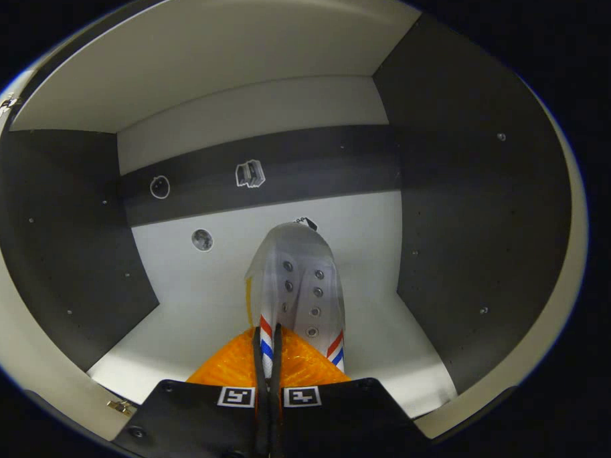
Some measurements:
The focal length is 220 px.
[request] Relative to the camera, is the surface at x=266, y=358 nearer than the surface at x=171, y=133? (yes/no)
[reply] yes
[request] What's the length of the vector from the surface at x=171, y=133 to the surface at x=287, y=142? Roughly is fine.
[reply] 202mm
[request] Does the camera see the surface at x=386, y=271 from a shorter distance than the surface at x=287, y=142? (yes/no)
[reply] no
[request] Checking: how far is the surface at x=296, y=83 from my camera right now? Roughly is fine.
[reply] 273mm
[request] How far off is the surface at x=386, y=271 from the surface at x=284, y=111? Roughly is fine.
[reply] 344mm
[request] From the viewpoint of this shot, is the surface at x=369, y=149 under 700mm away? (yes/no)
[reply] yes
